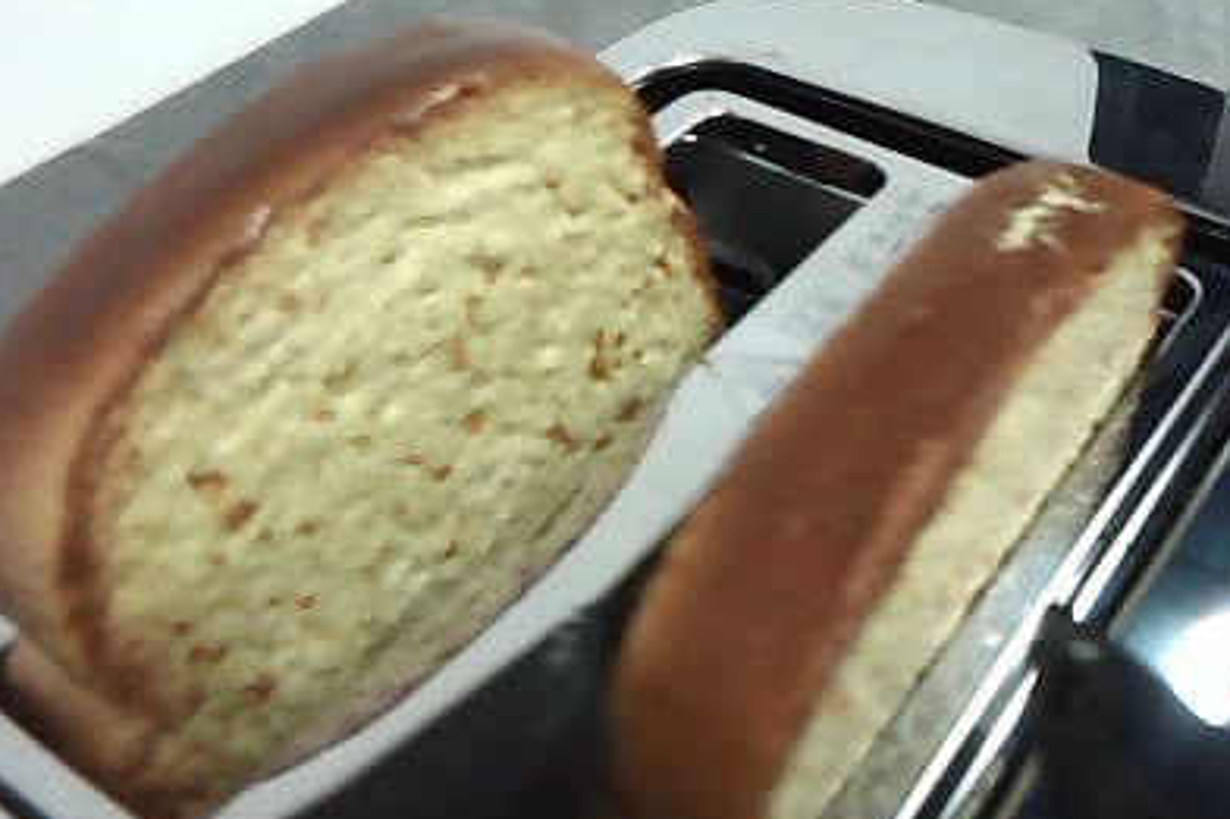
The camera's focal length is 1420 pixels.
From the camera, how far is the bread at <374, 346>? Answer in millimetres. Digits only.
177
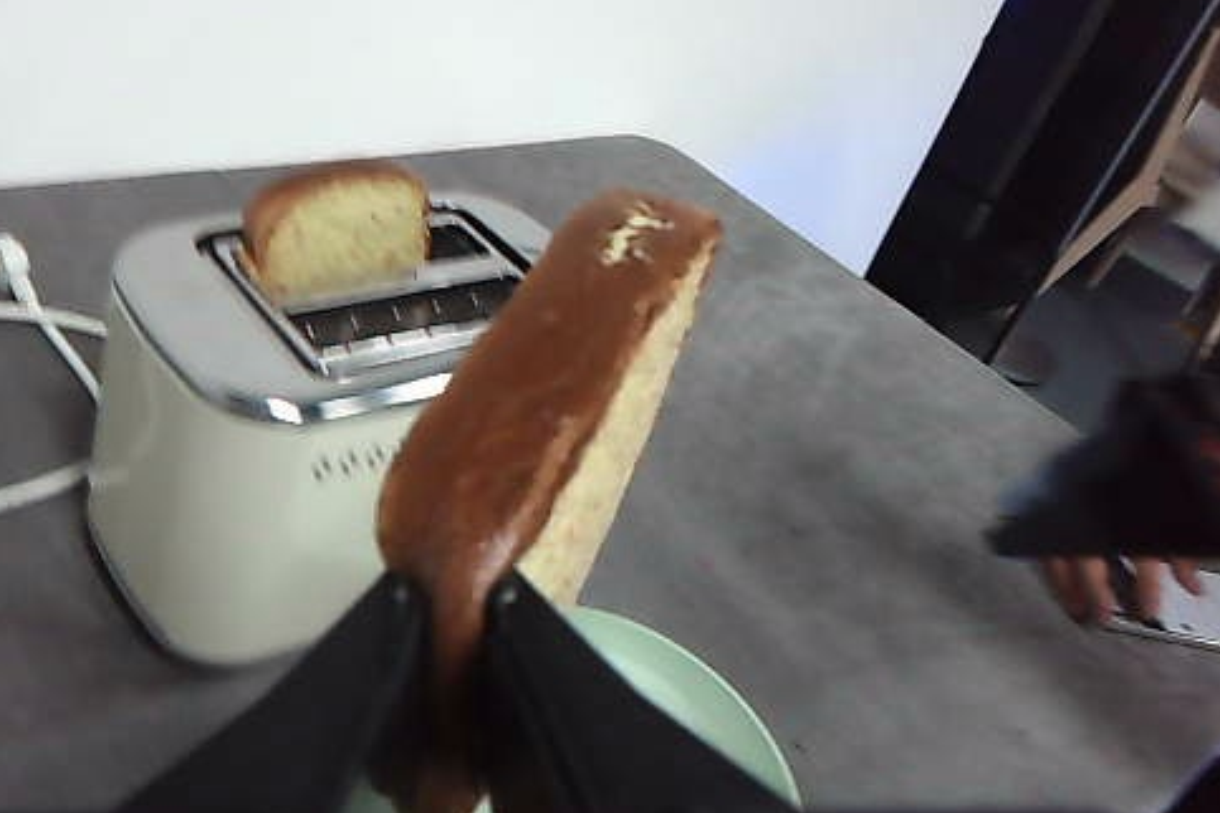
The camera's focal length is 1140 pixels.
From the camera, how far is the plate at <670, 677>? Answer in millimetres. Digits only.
612
